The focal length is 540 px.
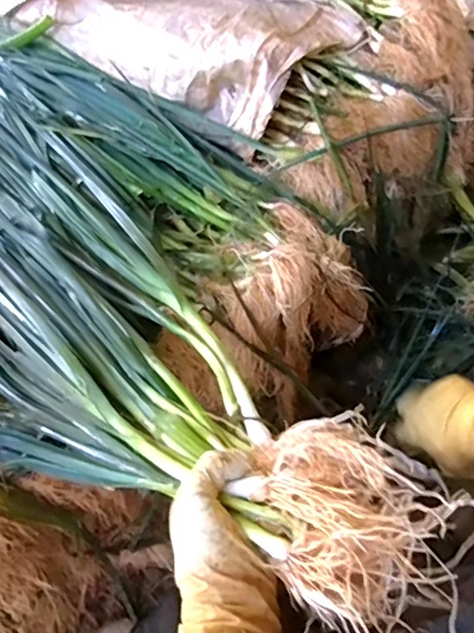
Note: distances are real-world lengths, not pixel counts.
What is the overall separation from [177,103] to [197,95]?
32mm

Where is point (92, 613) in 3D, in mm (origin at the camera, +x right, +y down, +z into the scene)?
(-180, 368, 666)

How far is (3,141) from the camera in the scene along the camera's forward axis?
2.365 feet

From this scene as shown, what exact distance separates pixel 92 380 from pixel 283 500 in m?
0.19

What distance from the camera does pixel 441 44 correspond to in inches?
26.07

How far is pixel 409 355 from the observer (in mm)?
797

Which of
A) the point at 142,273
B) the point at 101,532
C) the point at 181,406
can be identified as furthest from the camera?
the point at 101,532

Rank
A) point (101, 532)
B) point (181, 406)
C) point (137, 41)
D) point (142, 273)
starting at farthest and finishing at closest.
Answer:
point (137, 41)
point (101, 532)
point (142, 273)
point (181, 406)

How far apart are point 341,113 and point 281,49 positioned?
9.9 centimetres

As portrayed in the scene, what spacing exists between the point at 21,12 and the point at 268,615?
2.599 feet

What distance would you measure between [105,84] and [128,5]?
0.315 feet

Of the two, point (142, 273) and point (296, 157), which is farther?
point (296, 157)

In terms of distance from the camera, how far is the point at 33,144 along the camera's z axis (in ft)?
2.29

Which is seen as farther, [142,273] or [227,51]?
[227,51]

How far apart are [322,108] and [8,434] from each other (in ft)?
1.61

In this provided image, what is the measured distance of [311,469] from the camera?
0.37 meters

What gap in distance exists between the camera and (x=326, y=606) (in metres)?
0.31

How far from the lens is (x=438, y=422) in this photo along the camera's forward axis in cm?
47.5

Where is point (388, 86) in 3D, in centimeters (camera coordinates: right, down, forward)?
(18.2, -27.7, 64.7)

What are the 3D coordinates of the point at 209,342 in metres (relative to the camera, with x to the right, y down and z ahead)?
(-0.024, 0.022, 0.462)

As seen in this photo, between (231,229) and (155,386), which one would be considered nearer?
(155,386)

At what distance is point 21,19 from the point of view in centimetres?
74.4

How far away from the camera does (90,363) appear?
47.8 centimetres
